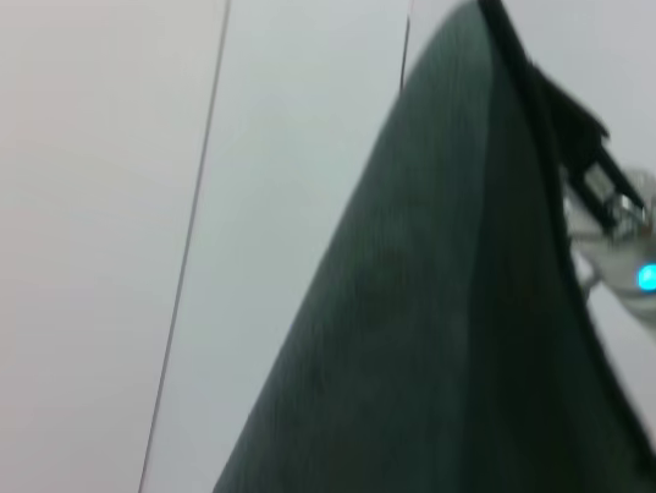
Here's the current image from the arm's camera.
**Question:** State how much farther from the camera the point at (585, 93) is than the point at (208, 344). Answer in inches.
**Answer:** 8.6

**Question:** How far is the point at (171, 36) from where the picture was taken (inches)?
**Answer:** 27.7

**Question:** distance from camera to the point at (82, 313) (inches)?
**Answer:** 24.2

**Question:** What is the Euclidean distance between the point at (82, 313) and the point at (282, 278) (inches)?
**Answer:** 9.3

